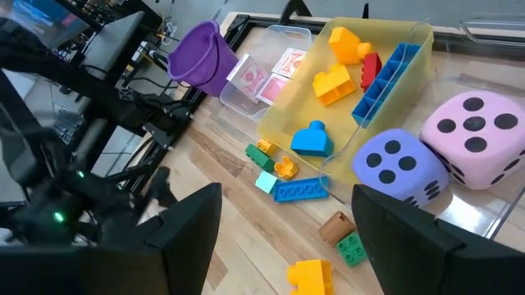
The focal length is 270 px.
Input: Along the horizontal axis, is the purple die at 400,167 right of the end effector?
A. Yes B. No
Output: A
Input: Judging by the picture, is the gripper right of the pink die at 475,134 or left of it?
A. right B. left
Output: B
